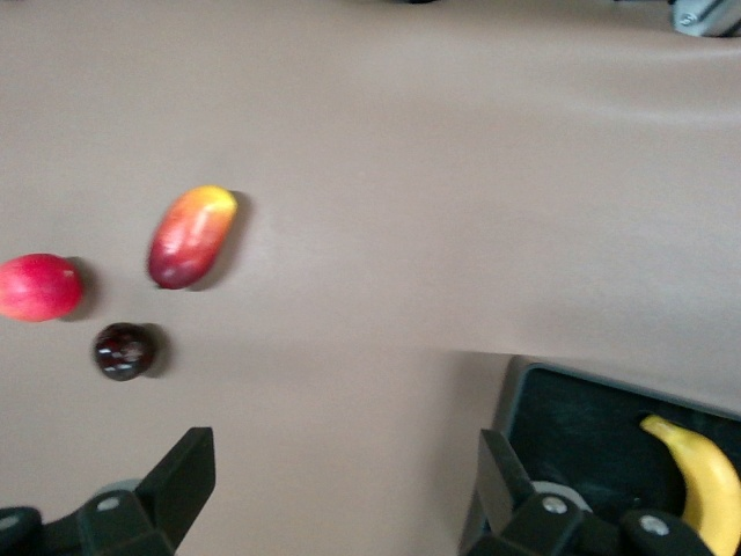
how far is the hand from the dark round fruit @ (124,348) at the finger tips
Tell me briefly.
Something like 38.6 cm.

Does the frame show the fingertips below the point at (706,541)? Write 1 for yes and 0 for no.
0.

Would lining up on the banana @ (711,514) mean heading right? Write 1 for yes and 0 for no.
1

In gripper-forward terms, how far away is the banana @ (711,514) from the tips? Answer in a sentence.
It's 21.8 cm.

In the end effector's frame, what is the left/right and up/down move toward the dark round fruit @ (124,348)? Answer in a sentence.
It's 24.8 cm to the left and 3.1 cm down.

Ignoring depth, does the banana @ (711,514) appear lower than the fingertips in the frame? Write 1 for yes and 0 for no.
1.

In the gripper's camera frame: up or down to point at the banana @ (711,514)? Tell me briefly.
Needs to go down.

